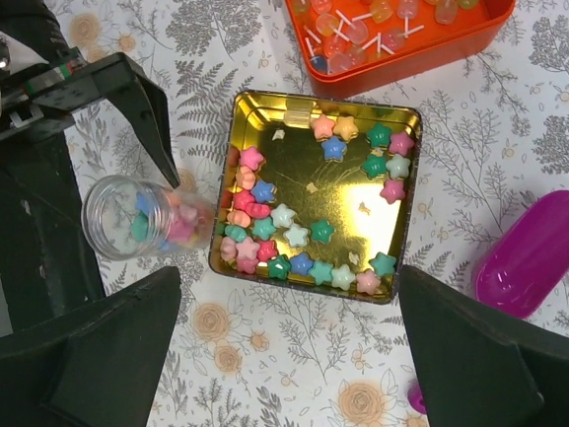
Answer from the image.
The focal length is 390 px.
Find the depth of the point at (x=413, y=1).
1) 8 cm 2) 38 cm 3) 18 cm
2
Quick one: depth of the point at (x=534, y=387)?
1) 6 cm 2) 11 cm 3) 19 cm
1
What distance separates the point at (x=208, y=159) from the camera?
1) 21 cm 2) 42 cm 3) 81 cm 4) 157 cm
2
